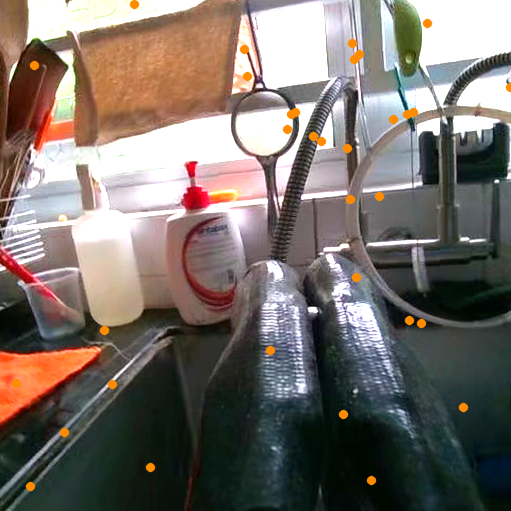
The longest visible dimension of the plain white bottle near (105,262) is 8.0 inches.
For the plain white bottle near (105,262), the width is 2.7 inches.
